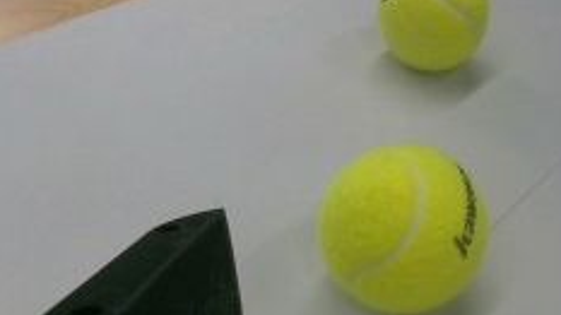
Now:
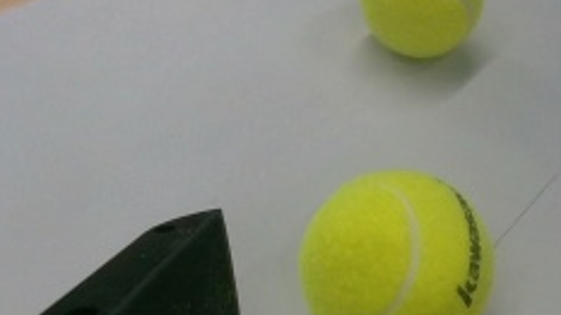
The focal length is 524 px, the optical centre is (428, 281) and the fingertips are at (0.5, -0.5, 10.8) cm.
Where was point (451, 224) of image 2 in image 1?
[451, 185]
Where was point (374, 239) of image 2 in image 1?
[385, 191]
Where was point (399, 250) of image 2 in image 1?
[406, 201]
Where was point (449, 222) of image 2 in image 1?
[449, 183]
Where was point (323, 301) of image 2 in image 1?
[337, 247]
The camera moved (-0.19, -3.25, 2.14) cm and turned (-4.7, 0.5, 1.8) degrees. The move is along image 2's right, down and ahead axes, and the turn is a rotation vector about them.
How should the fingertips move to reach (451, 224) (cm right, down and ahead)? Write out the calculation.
Match in image 1: (451, 185)
Lens distortion: small
With the camera's turn undone = (451, 185) rotated by (4.7, -0.5, -1.8) degrees = (443, 139)
Shift in y = 139 - 224 = -85 px
Pixels from centre = 139 - 281 = -142 px
Depth = (focal length × move down - pixels from centre × move ahead) / shift = (524 × (-3.25) - (-142) × 2.14) / (-85) = (-1703 - (-303.88)) / (-85) = -1399.12 / (-85) = 16.5 cm
Right of the camera = (x - centre x) × depth / focal length = (451 - 428) × 16.5 / 524 = 0.7 cm
Down from the camera = (y - centre y) × depth / focal length = (224 - 281) × 16.5 / 524 = -1.8 cm
Offset = (right, down, depth) - fingertips = (0.7, -1.8, 16.5) - (0.5, -0.5, 10.8) = (0.2, -1.3, 5.7) cm
Between the fingers? no
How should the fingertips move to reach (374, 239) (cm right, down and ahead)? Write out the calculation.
Match in image 1: (385, 191)
Lens distortion: small
With the camera's turn undone = (385, 191) rotated by (4.7, -0.5, -1.8) degrees = (376, 147)
Shift in y = 147 - 239 = -92 px
Pixels from centre = 147 - 281 = -134 px
Depth = (focal length × move down - pixels from centre × move ahead) / shift = (524 × (-3.25) - (-134) × 2.14) / (-92) = (-1703 - (-286.76)) / (-92) = -1416.24 / (-92) = 15.4 cm
Right of the camera = (x - centre x) × depth / focal length = (374 - 428) × 15.4 / 524 = -1.6 cm
Down from the camera = (y - centre y) × depth / focal length = (239 - 281) × 15.4 / 524 = -1.2 cm
Offset = (right, down, depth) - fingertips = (-1.6, -1.2, 15.4) - (0.5, -0.5, 10.8) = (-2.1, -0.7, 4.6) cm
Between the fingers? no
